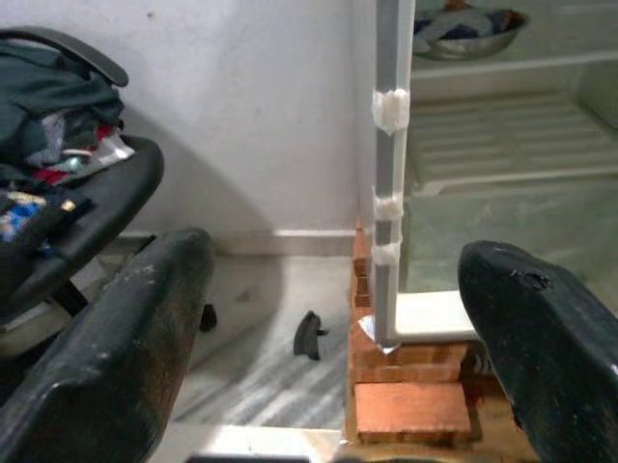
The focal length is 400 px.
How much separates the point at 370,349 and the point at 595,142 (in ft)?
1.59

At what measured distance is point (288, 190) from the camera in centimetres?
100.3

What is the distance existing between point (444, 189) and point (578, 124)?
10.58 inches

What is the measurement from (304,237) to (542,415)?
1015 millimetres

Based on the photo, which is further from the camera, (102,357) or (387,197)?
(387,197)

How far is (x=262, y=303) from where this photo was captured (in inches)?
40.60

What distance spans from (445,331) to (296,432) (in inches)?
14.64

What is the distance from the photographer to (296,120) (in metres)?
0.88

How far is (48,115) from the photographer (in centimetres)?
65.5

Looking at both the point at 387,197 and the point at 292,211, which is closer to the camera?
the point at 387,197

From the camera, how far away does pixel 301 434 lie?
2.575 feet

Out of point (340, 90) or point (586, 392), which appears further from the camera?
point (340, 90)

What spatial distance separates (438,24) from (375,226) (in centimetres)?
26.6

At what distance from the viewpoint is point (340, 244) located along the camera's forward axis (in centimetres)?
107.8

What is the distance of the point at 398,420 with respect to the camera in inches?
28.36

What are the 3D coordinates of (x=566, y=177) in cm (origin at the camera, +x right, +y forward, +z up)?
(35.0, 53.7, 7.6)

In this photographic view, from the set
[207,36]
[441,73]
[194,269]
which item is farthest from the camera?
[207,36]

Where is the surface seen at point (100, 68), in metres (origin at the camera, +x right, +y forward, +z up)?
(-0.394, 0.731, 0.308)

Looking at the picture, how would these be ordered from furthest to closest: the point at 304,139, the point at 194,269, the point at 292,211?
the point at 292,211, the point at 304,139, the point at 194,269

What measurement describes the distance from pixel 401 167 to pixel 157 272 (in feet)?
1.31

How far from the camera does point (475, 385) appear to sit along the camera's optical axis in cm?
80.6

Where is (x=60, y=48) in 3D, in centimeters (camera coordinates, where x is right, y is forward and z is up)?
(-47.0, 73.1, 34.6)

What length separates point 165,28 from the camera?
0.80 metres
